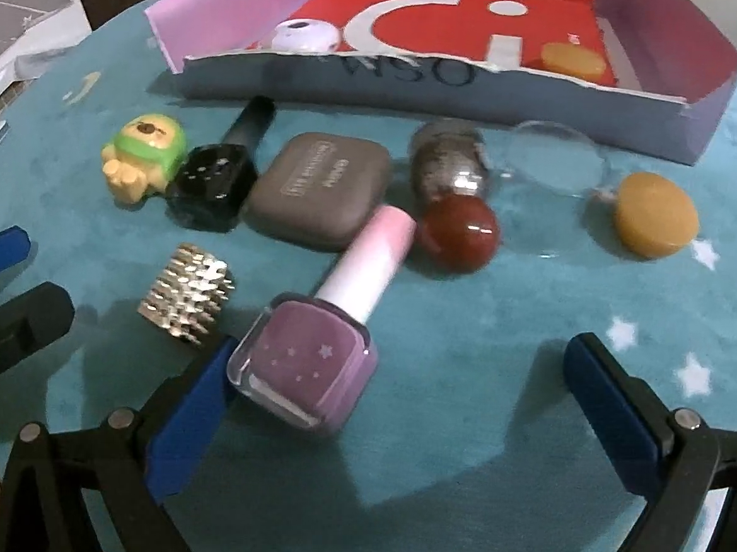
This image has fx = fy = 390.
grip width for the red ball at (460, 234) (mm) = 26
the red ball at (460, 234) range from camera (mm) = 120
